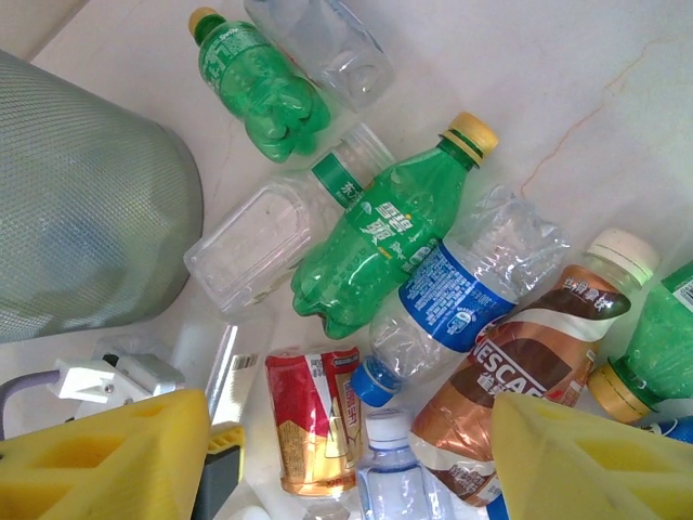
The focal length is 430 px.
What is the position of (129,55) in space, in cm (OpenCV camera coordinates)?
(-23.8, -22.6, 46.6)

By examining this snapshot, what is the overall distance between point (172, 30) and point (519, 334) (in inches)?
17.27

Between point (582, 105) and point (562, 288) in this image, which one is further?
point (582, 105)

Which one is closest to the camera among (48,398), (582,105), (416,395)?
(582,105)

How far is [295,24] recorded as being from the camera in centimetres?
29.8

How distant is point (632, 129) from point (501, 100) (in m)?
0.08

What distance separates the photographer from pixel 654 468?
0.07 meters

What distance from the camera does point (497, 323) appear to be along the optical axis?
9.41 inches

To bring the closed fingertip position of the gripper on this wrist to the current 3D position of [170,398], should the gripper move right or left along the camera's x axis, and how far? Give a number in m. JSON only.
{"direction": "left", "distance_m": 0.036}

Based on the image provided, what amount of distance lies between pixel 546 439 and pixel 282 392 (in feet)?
0.74

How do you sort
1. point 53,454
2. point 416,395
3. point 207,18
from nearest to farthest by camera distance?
point 53,454 → point 416,395 → point 207,18

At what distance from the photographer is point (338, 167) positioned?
283mm

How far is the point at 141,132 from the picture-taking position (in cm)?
36.2

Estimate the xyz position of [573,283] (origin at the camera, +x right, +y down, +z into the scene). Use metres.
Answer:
(0.119, 0.012, 0.221)

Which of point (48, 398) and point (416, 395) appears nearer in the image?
point (416, 395)

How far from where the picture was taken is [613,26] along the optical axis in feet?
0.81

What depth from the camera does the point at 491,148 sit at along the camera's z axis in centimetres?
25.4

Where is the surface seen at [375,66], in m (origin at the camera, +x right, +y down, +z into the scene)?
(0.021, -0.134, 0.293)

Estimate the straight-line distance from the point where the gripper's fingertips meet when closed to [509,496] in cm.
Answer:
3.6

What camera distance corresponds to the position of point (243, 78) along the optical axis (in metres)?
0.31

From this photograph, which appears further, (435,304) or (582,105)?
(582,105)

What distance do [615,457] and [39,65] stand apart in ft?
2.37

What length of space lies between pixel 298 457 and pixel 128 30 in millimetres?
479

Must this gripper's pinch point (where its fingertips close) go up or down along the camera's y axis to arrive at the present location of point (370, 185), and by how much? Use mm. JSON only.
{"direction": "up", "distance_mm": 79}

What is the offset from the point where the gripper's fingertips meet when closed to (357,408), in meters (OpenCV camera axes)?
(0.008, 0.067, 0.194)

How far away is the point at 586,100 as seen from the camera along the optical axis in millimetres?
253

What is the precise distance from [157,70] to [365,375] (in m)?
0.38
